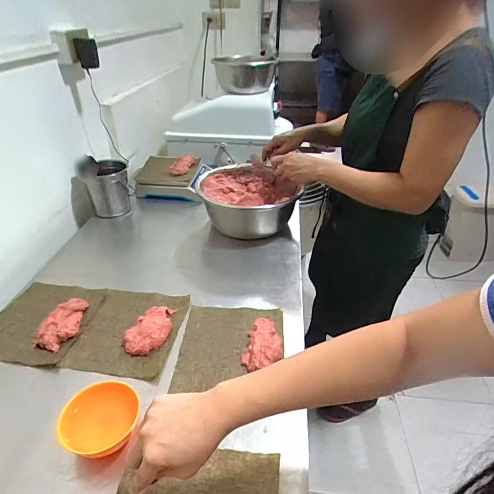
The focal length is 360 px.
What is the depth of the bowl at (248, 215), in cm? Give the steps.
Edges: (195, 192), (303, 192)
Physical size ≈ 29.5 cm
Size in pixels = 303 - 195 = 108 px
Distance from the camera = focal length × physical size / size in pixels = 360 × 29.5 / 108 = 98.3 cm
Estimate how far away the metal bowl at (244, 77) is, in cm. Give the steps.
Edges: (211, 62), (278, 62)
Physical size ≈ 26.8 cm
Size in pixels = 278 - 211 = 67 px
Distance from the camera = focal length × physical size / size in pixels = 360 × 26.8 / 67 = 144.0 cm
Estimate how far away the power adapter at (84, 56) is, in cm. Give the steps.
Edges: (79, 37), (87, 71)
Physical size ≈ 9.3 cm
Size in pixels = √((87 - 79)² + (71 - 37)²) = 35 px
Distance from the camera = focal length × physical size / size in pixels = 360 × 9.3 / 35 = 95.7 cm
